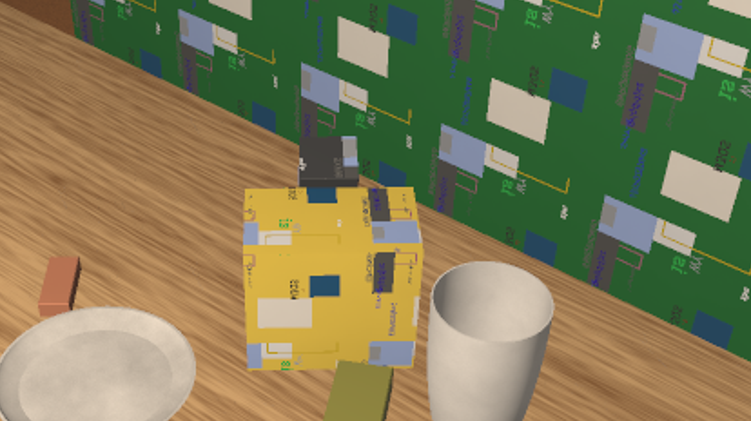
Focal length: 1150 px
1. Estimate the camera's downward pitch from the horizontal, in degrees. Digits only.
37
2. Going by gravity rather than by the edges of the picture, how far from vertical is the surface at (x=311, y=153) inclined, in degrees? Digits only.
80
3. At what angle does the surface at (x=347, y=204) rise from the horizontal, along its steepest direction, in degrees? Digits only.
0
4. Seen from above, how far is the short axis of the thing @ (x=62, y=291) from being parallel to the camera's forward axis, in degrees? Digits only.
87
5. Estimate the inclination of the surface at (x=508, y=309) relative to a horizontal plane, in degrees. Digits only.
88
